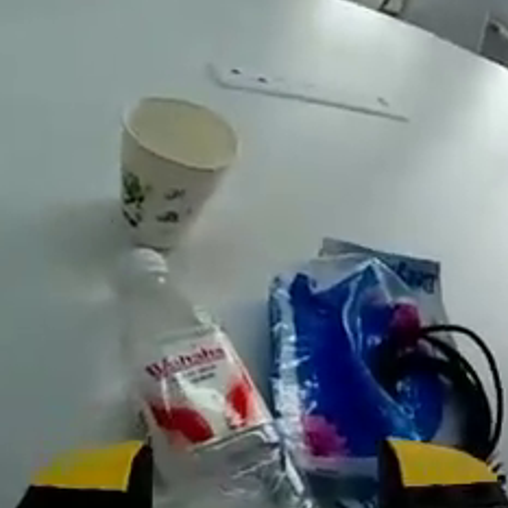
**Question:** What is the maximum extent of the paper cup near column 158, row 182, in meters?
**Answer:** About 0.088 meters.

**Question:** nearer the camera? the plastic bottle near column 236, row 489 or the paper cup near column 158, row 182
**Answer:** The plastic bottle sits closer.

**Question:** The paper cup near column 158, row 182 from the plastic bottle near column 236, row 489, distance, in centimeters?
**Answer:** Estimated: 16.7 centimeters.

